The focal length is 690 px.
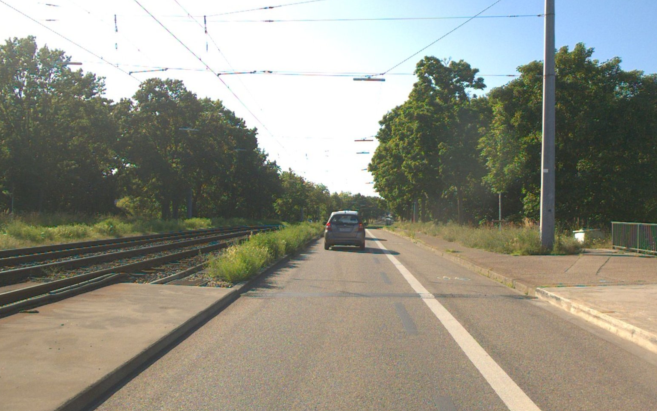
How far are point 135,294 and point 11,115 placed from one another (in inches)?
1888

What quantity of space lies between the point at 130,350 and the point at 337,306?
4.50 metres

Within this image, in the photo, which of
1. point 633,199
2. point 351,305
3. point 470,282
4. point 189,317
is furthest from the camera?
point 633,199

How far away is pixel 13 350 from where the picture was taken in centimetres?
679

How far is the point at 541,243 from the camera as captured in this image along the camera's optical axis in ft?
76.8

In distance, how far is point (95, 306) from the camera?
9440 millimetres

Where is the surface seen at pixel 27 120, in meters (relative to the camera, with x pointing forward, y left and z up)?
(56.42, 23.90, 6.44)

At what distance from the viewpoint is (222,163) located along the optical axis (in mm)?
70625

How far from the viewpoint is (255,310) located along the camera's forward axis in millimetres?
10629

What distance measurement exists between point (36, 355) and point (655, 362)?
20.4ft

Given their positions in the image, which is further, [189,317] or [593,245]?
[593,245]

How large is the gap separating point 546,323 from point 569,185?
2671 centimetres

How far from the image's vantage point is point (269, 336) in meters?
8.39

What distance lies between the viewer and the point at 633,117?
33.2m

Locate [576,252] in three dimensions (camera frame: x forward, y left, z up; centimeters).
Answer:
(2339, -855, -154)

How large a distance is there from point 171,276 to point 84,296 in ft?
11.2

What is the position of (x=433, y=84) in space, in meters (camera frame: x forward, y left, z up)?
(43.97, -6.76, 7.38)

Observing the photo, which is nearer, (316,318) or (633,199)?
(316,318)

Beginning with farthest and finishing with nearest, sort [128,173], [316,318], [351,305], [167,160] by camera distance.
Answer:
[128,173] > [167,160] > [351,305] > [316,318]

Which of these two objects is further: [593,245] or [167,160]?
[167,160]

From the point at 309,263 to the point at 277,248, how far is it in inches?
41.9

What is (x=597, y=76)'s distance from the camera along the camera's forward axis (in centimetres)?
3466

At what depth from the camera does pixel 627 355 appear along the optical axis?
7.57m
